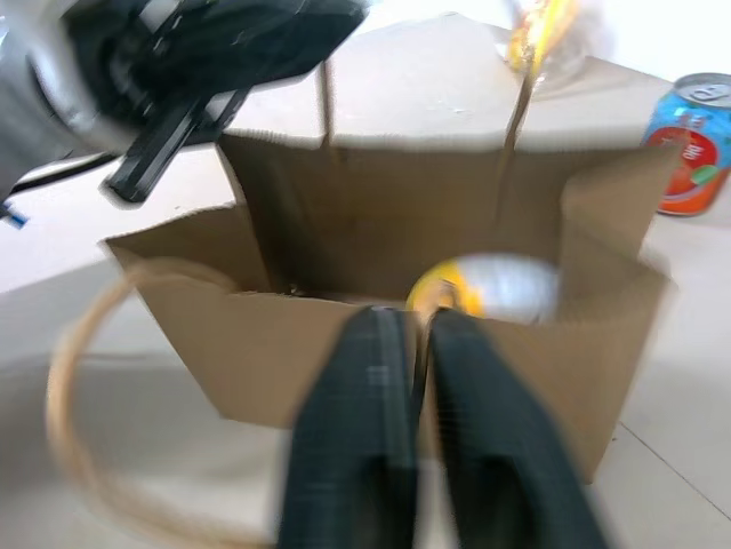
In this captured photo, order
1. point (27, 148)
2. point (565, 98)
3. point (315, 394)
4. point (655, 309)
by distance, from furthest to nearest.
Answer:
point (565, 98), point (27, 148), point (655, 309), point (315, 394)

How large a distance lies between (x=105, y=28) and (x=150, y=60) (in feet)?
0.050

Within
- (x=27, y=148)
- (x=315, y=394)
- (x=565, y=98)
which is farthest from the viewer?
(x=565, y=98)

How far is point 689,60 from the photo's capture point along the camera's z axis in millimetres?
466

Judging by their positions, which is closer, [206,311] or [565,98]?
[206,311]

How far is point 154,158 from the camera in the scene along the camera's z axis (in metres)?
0.141

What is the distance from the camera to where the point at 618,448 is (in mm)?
213

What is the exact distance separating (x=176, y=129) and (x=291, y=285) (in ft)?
0.454

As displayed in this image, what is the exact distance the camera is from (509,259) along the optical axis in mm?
228

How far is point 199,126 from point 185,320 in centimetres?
7.8

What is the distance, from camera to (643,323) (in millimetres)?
132

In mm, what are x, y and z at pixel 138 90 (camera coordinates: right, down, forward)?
(-80, -66, 162)

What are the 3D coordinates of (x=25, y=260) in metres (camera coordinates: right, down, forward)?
(-0.274, -0.012, 0.367)

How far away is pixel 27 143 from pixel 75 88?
47mm

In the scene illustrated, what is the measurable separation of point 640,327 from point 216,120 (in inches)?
6.73

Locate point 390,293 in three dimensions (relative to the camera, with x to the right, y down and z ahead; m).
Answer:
(0.018, 0.011, 0.265)

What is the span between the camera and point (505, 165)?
19.9cm

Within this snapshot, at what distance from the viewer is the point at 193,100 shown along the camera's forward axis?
16.0 cm

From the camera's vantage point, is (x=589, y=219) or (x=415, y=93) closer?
(x=589, y=219)

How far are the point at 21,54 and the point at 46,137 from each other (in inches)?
1.33

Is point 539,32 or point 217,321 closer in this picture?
point 217,321

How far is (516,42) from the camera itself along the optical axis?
53.9 cm

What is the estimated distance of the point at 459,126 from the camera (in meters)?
0.461
